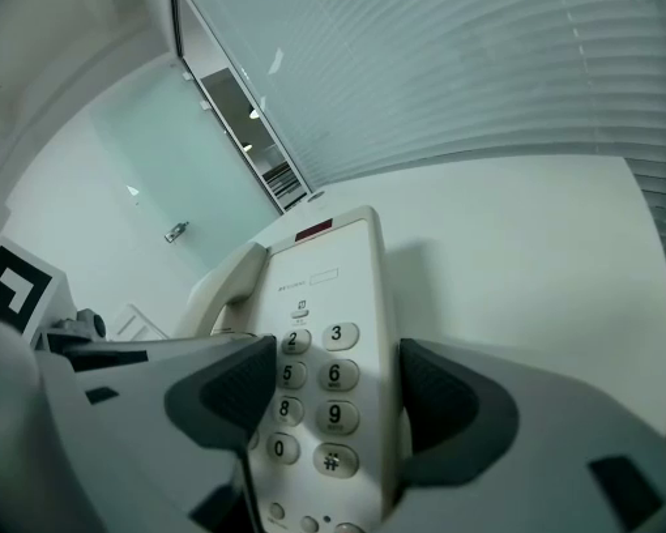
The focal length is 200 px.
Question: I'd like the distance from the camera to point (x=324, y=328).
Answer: approximately 10.6 cm

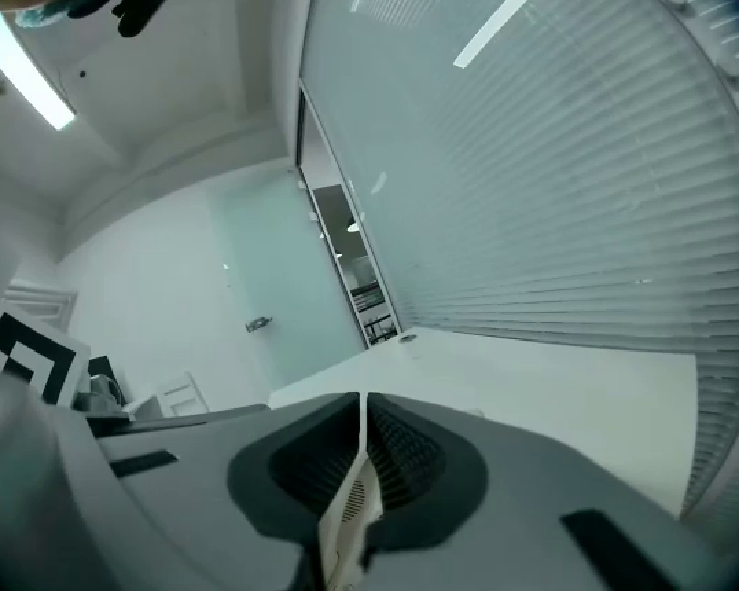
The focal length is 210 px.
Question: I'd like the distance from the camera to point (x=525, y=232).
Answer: approximately 32.9 cm

